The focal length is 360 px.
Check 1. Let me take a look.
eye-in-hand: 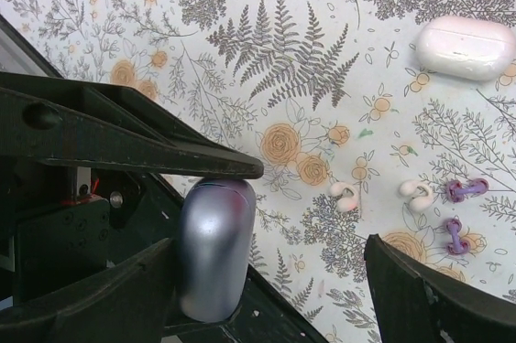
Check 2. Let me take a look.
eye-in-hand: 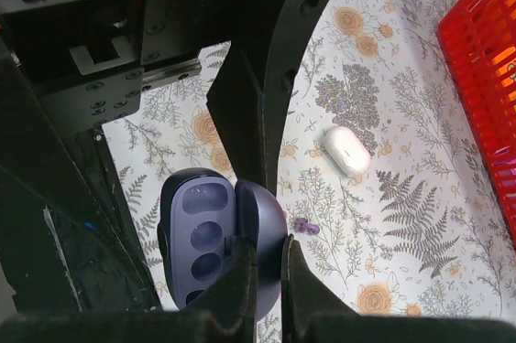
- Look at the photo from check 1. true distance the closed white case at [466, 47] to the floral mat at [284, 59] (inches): 6.0
